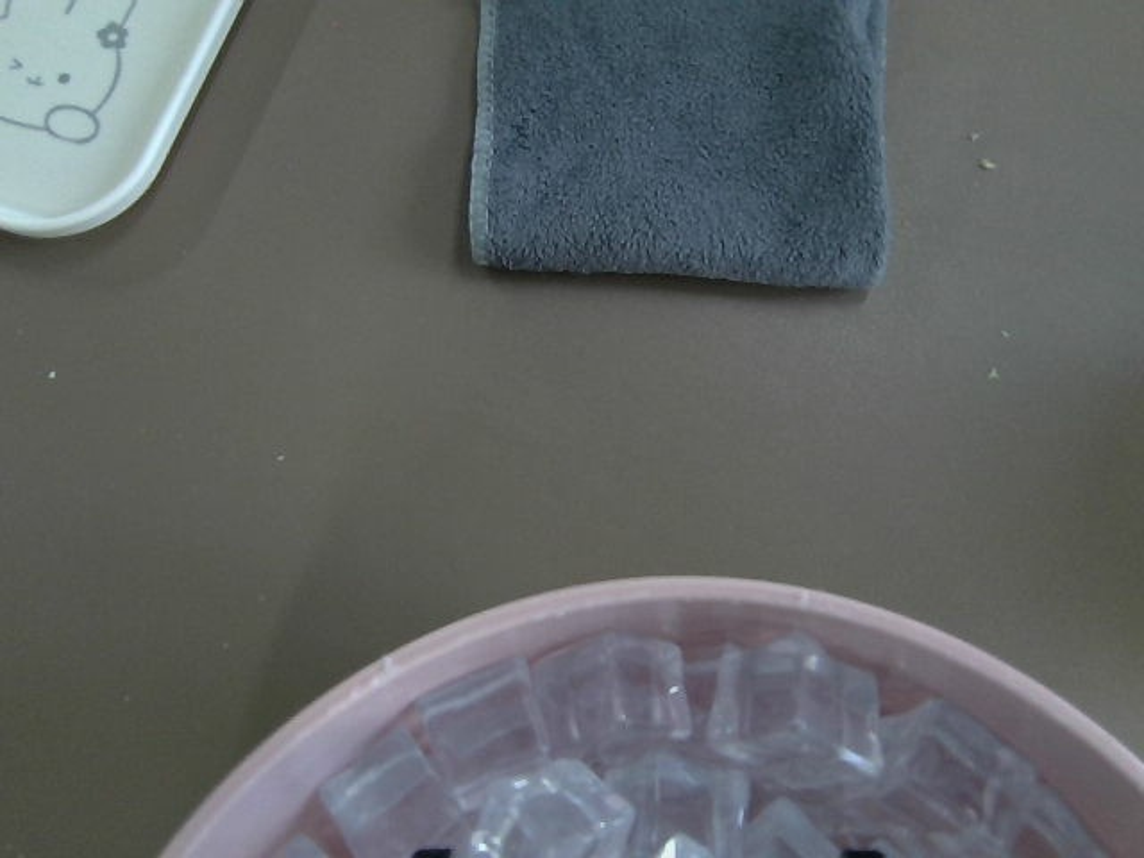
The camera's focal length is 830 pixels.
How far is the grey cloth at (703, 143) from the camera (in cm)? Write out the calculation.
Actual span ≈ 12.0 cm
Endpoints: (476, 143), (882, 143)
Span in pixels = 882 - 476 = 406 px
Depth = focal length * actual span / span in pixels = 830 * 12.0 / 406 = 24.5 cm
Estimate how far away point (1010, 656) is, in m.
0.227
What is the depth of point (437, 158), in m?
0.262
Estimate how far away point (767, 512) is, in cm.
23.7
